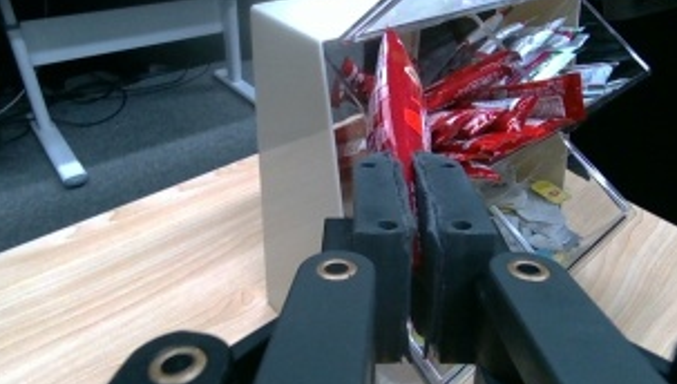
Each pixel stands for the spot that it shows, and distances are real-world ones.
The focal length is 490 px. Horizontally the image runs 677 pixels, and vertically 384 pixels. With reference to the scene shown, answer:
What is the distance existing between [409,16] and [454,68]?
11.4 cm

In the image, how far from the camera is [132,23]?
175.4 cm

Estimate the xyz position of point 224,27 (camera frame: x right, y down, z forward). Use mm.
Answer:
(-463, -671, 1960)

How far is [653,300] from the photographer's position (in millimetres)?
444

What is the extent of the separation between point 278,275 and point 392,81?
0.830ft

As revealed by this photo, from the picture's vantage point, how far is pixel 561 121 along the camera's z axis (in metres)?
0.276

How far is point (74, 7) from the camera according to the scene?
176.0cm

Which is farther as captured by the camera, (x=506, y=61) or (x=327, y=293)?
(x=506, y=61)

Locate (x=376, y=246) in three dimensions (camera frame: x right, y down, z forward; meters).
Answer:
(0.006, 0.009, 0.079)

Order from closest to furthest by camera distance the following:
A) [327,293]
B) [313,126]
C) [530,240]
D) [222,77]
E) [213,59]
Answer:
[327,293]
[313,126]
[530,240]
[222,77]
[213,59]

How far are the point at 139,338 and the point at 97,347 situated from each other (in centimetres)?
3.0

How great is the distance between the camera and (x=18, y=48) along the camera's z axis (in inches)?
59.55

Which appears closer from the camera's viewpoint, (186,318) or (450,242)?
(450,242)

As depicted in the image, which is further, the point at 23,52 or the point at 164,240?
the point at 23,52

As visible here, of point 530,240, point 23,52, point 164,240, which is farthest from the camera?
point 23,52

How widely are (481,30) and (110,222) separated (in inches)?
15.13

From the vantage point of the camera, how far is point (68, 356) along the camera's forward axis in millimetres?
372

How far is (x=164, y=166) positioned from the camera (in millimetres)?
1641

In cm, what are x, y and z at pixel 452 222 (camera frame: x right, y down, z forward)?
(1.9, 0.5, 8.0)

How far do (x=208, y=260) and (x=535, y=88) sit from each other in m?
0.317

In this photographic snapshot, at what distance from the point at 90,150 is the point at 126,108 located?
304mm

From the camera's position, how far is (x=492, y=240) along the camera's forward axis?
3.04 inches

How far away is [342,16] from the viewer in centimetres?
25.8
